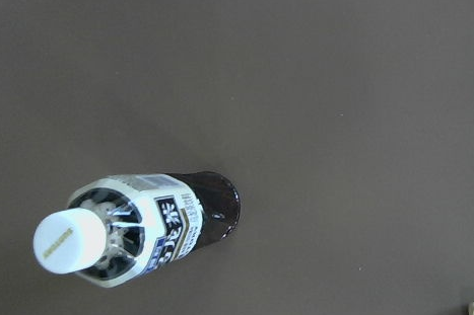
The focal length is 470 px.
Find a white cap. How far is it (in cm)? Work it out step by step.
Position in the image: (70, 236)
Edges: (62, 210), (77, 269)
Size in the image = sqrt((77 - 62)**2 + (269 - 210)**2) = 61 px
Actual size ~ 2.9 cm
Distance = focal length * actual size / size in the image = 470 * 2.9 / 61 = 22.3 cm
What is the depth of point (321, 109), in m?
0.420
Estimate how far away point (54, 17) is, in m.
0.475
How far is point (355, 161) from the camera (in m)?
0.411
